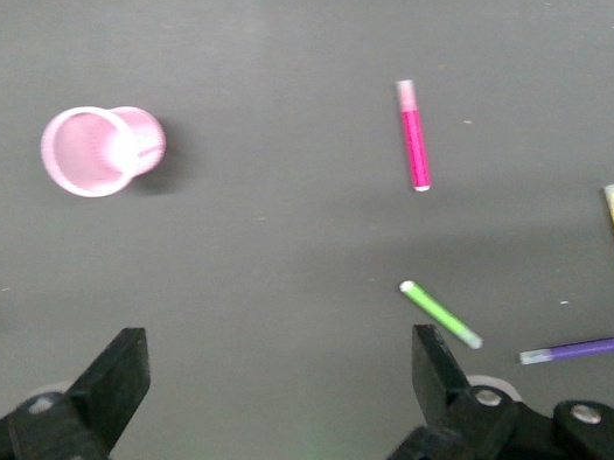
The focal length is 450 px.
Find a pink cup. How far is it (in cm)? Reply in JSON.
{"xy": [95, 150], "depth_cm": 52.7}
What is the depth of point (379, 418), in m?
0.620
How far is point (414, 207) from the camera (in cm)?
56.0
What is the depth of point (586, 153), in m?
0.547
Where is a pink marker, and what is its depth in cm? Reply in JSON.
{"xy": [406, 95], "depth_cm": 52.7}
